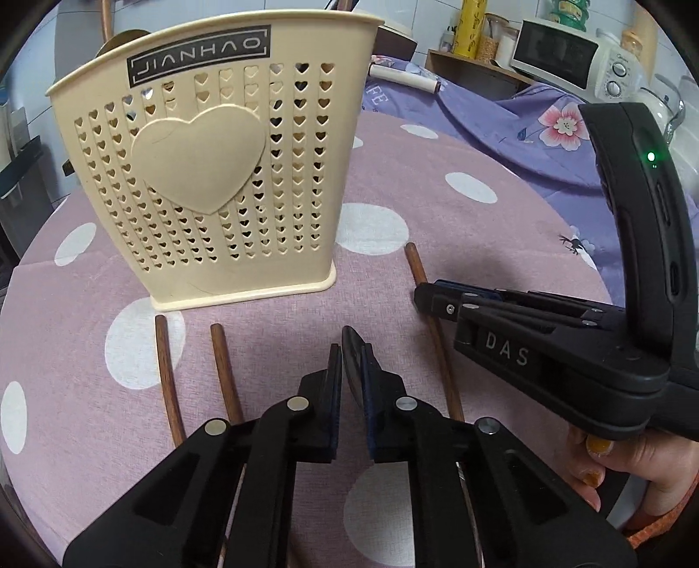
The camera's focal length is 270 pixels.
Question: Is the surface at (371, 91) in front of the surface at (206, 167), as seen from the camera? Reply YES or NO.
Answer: NO

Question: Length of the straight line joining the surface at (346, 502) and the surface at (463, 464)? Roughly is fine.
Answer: Just about 7 centimeters.

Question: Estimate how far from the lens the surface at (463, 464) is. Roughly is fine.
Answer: It's roughly 6 centimeters from the lens.

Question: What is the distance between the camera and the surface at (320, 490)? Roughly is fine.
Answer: Approximately 10 centimeters.

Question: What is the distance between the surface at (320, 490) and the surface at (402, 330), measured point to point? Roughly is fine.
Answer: Estimated: 10 centimeters.

